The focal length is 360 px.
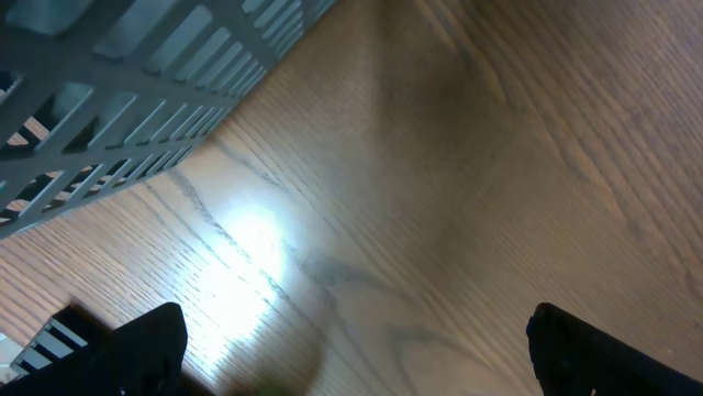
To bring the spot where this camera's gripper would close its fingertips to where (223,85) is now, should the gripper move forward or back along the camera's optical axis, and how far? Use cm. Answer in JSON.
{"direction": "forward", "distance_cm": 9.8}

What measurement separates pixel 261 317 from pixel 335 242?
9.8cm

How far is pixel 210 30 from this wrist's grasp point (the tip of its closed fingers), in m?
0.11

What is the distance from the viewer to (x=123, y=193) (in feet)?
1.00

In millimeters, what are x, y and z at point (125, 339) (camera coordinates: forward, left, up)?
(73, 47, -29)

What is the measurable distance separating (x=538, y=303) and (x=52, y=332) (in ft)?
1.44

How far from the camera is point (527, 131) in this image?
311 mm

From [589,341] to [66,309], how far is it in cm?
40.3

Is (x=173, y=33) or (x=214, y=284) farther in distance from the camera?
(x=214, y=284)

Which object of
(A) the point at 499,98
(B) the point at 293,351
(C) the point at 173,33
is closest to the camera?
(C) the point at 173,33

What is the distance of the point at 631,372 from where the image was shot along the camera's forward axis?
61 mm

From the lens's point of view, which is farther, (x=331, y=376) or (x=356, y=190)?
(x=331, y=376)

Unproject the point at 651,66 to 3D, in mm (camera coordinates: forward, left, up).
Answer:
(306, -258, 115)

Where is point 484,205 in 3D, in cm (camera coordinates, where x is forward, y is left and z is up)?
(31.9, -11.7, -0.6)

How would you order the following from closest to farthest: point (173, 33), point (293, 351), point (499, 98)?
point (173, 33) < point (499, 98) < point (293, 351)

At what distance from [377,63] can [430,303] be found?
0.22 meters

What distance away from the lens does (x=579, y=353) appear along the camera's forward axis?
0.244 feet

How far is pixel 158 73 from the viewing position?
0.12 metres

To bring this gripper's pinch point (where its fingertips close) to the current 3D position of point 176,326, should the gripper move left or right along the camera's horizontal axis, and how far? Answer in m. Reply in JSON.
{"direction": "left", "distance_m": 0.045}

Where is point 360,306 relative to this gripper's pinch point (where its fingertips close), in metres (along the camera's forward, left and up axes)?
(0.234, -0.007, -0.065)

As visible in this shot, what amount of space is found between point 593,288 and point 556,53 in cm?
21.8

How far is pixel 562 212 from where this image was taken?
32.3 cm

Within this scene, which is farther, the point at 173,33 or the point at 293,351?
the point at 293,351

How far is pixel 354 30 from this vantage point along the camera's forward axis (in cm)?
29.3

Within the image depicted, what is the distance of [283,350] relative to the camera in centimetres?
33.3

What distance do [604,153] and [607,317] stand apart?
0.516 ft

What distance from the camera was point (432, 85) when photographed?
302mm
